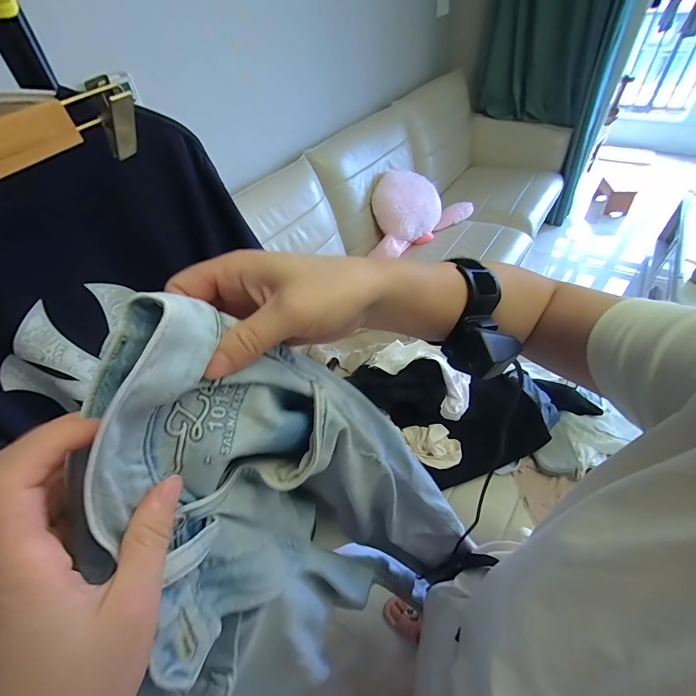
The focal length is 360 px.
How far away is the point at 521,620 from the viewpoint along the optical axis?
23.4 cm

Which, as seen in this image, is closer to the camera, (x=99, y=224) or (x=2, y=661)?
(x=2, y=661)

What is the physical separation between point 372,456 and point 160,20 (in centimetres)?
207.3

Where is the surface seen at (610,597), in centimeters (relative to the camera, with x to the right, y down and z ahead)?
(14.5, 13.8, 19.9)

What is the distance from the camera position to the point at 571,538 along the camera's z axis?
227 mm

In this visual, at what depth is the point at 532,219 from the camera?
1.975m

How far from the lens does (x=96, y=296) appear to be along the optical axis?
0.407 metres

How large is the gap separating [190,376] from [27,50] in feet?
1.418

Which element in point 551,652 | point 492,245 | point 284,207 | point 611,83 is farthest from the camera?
point 611,83

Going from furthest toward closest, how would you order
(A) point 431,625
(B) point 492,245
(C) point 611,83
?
(C) point 611,83, (B) point 492,245, (A) point 431,625

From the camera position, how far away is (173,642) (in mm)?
181

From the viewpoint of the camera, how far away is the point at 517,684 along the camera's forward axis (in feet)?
0.708

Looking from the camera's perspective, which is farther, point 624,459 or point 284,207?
point 284,207

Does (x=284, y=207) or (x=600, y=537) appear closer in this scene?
(x=600, y=537)

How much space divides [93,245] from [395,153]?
168.9 cm

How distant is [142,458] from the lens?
0.172m

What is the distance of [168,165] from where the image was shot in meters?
0.391

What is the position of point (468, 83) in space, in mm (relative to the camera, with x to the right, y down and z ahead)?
(670, -1464, 2000)

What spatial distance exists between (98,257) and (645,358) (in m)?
0.515

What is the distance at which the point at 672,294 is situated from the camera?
1351 millimetres

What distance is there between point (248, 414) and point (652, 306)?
28.7cm

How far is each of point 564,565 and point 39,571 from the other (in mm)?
268

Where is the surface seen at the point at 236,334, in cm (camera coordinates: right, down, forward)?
(-5.6, -0.7, 18.2)
